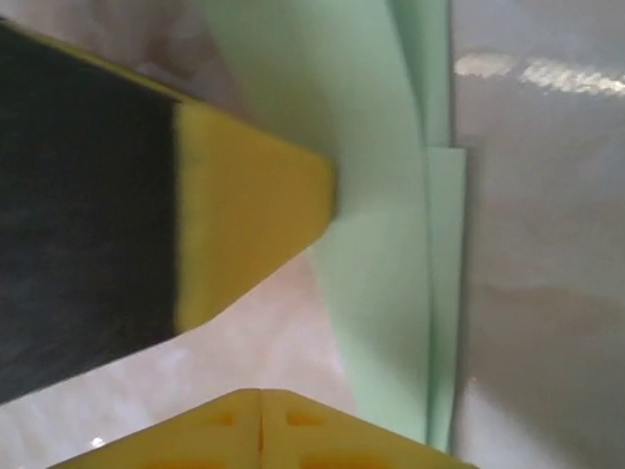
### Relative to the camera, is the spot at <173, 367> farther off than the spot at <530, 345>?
yes

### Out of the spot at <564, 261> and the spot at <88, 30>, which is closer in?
The spot at <564, 261> is nearer the lens.

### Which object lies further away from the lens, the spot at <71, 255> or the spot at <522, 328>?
The spot at <522, 328> is more distant.

